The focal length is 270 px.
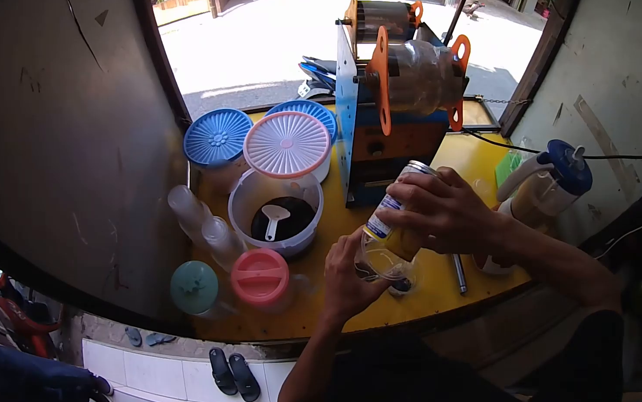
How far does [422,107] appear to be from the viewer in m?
0.373

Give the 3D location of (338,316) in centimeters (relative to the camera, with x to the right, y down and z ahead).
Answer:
(2.2, 16.2, 35.1)

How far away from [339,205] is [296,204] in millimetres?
125

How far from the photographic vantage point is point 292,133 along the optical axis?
0.660m

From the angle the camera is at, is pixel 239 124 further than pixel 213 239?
Yes

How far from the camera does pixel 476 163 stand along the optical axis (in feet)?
2.940

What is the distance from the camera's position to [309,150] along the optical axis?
24.79 inches

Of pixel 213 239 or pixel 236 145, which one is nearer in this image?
pixel 213 239

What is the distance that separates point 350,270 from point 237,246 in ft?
1.152

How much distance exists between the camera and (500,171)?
0.776m

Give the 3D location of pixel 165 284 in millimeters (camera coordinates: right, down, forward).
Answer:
(-420, 227, 606)

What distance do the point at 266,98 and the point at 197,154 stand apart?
8.600ft

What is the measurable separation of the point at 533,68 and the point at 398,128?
2.322ft

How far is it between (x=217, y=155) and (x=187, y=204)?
172mm

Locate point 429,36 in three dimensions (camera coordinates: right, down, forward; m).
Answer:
(0.230, -0.357, 0.467)

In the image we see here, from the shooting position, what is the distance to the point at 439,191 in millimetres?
256

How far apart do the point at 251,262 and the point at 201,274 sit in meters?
0.118

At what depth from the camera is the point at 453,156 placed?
0.893 meters

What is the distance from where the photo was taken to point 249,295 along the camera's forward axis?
0.506 m

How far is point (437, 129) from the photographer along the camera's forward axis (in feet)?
1.653
